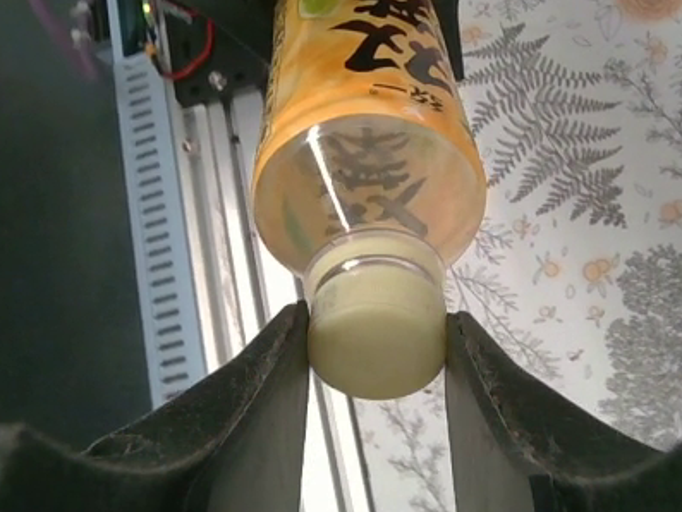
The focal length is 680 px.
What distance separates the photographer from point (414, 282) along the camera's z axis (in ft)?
0.46

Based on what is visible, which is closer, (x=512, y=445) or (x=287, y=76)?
(x=512, y=445)

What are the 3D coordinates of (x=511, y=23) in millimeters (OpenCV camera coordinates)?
(117, -160, 453)

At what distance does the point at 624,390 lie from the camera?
383 mm

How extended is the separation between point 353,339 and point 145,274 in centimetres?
37.1

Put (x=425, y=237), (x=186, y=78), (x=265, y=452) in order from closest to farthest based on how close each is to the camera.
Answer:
1. (x=265, y=452)
2. (x=425, y=237)
3. (x=186, y=78)

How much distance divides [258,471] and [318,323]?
0.05 m

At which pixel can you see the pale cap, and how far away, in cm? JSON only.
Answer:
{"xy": [375, 332], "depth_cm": 13.7}

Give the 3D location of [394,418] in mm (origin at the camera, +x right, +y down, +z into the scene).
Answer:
(33, 99, 415)

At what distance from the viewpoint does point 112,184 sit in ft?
1.66

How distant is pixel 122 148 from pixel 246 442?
46.6 centimetres

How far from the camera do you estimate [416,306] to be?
13.7 centimetres

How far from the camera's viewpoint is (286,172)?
16.2cm

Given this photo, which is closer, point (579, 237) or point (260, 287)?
point (579, 237)

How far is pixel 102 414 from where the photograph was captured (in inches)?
18.33

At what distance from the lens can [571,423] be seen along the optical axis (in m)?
0.08

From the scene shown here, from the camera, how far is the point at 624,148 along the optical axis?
0.41 meters

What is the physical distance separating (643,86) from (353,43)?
31.5cm
